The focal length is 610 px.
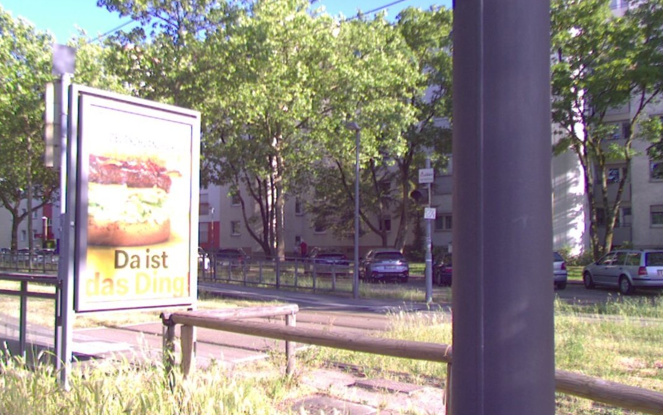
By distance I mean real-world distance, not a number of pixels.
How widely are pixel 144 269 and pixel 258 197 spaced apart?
38964 millimetres

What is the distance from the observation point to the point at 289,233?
171ft

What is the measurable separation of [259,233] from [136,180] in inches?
1795

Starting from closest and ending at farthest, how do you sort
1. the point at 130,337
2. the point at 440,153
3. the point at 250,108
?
the point at 130,337
the point at 250,108
the point at 440,153

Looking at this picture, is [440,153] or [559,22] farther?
[440,153]

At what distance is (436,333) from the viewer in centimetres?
902

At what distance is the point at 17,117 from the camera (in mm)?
27485

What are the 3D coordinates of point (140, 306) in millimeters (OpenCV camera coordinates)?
(-1786, 896, 5570)

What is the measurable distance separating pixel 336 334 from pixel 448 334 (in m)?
1.78

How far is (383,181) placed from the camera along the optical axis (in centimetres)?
4724

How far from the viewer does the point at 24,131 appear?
33793 millimetres

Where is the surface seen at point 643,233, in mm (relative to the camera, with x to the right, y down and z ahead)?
(19351, 1621, 40166)

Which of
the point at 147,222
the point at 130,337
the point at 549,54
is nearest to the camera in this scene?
the point at 549,54

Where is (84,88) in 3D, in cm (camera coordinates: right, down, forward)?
(-219, -102, 532)

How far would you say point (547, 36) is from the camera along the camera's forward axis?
201 centimetres

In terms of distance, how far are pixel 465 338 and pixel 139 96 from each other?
5.57m

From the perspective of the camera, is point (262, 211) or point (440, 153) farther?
point (262, 211)

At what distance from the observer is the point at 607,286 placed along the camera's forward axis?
21.9m

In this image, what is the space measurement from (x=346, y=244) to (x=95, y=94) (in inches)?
1824

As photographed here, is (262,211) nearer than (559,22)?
No

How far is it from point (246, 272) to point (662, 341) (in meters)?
12.5

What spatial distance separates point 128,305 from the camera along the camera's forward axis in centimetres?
546

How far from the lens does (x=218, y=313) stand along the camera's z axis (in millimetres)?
5096
